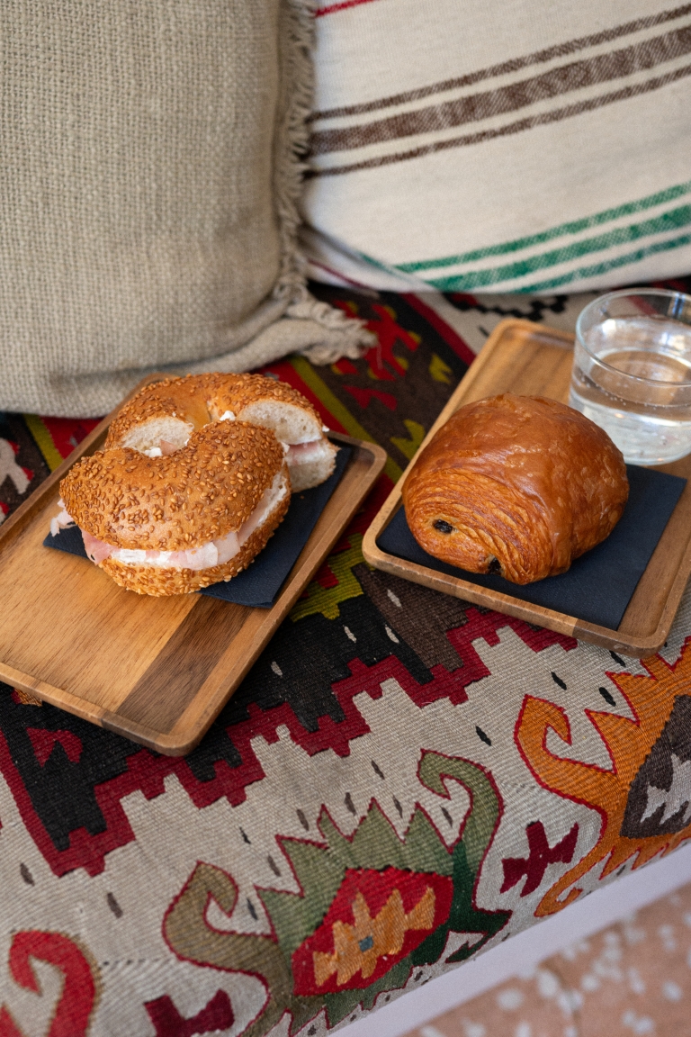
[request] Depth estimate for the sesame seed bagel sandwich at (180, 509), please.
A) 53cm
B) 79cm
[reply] A) 53cm
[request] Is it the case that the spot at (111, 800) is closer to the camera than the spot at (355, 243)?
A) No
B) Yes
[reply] B) Yes
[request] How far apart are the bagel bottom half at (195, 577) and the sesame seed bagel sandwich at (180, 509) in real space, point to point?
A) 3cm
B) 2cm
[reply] A) 3cm
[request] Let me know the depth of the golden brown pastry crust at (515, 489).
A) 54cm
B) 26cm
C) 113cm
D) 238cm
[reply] A) 54cm
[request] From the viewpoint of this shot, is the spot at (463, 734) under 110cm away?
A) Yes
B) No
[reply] A) Yes
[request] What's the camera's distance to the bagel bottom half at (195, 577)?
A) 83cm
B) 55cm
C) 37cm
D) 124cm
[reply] B) 55cm
